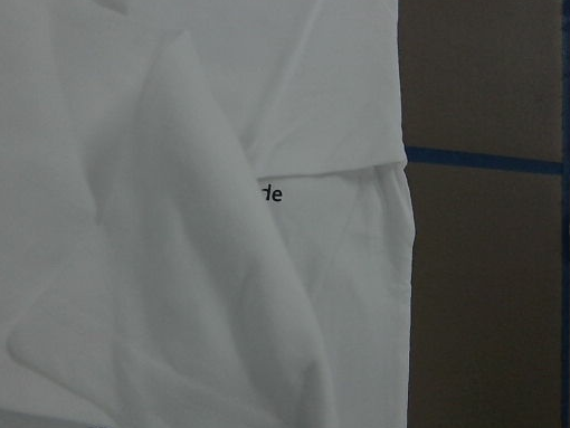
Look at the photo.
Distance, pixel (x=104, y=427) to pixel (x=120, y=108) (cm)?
14 centimetres
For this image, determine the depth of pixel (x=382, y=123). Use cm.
31 centimetres
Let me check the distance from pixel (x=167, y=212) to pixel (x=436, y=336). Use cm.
21 centimetres
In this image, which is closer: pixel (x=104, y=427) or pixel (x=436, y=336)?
pixel (x=104, y=427)
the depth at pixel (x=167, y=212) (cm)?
22 centimetres
